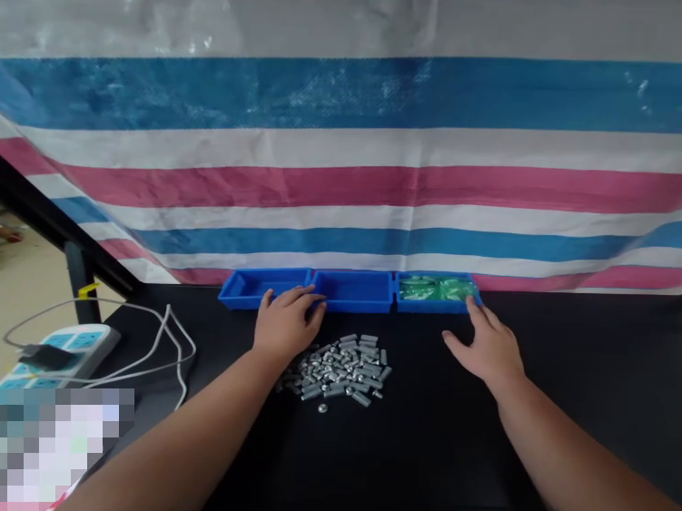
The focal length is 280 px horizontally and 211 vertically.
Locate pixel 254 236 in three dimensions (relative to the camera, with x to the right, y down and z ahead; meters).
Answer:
(-0.138, -0.041, 0.497)

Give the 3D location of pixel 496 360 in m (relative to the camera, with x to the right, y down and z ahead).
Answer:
(0.213, 0.191, 0.356)

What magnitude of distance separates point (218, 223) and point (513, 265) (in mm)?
508

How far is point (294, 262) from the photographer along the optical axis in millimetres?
553

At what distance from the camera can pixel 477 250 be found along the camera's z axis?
463 mm

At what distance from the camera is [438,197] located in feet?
1.265

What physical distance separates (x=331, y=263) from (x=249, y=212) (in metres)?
0.183

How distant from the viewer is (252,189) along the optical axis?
1.327ft

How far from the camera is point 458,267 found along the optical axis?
49.9 centimetres

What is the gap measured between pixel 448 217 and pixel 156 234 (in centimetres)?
47.4

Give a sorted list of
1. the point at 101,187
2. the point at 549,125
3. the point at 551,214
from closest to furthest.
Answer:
the point at 549,125
the point at 551,214
the point at 101,187

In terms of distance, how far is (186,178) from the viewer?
39.6cm

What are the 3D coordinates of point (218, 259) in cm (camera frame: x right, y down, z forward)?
(-22.0, 1.0, 56.4)

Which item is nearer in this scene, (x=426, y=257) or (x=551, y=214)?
(x=551, y=214)

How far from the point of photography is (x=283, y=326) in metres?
0.414

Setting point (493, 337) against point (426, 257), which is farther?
point (426, 257)

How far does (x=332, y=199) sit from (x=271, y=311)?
0.239 metres

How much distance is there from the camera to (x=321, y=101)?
30.6 cm

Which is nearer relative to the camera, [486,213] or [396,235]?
[486,213]

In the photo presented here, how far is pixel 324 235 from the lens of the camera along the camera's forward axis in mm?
480

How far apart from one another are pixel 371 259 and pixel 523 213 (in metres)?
0.264

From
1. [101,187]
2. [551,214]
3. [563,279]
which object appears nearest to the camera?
[551,214]

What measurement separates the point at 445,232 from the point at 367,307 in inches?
8.26
